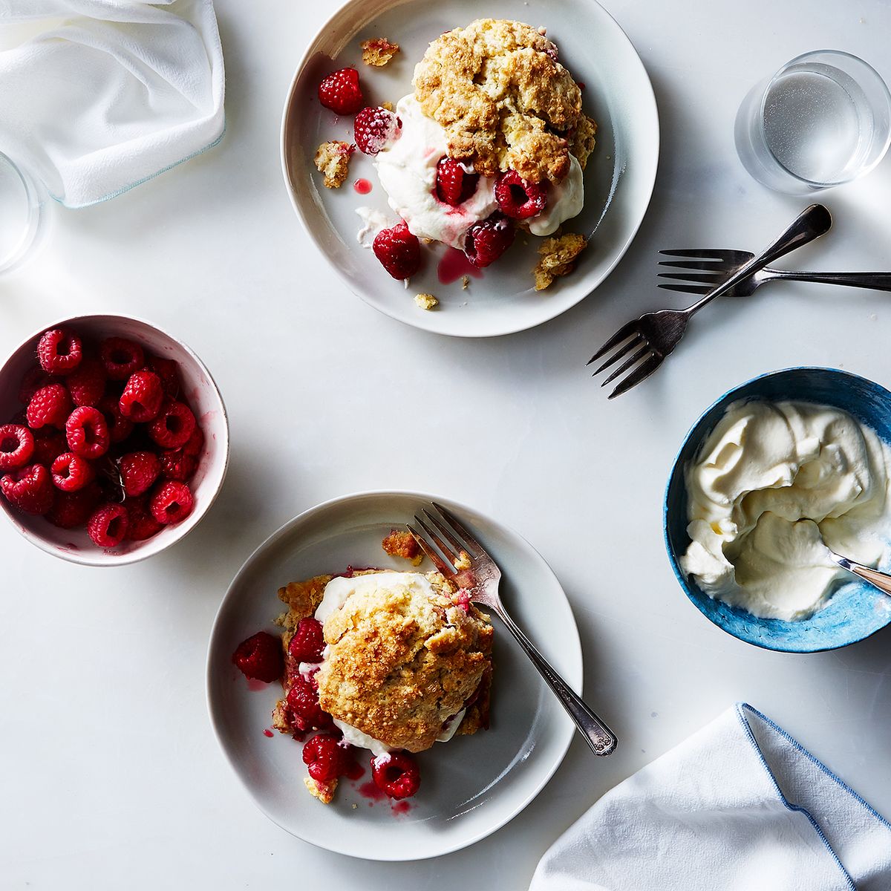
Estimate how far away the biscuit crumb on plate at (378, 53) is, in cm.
88.2
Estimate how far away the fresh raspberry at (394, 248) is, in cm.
87.0
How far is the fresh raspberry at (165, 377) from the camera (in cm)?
86.1
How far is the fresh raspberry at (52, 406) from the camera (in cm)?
83.4
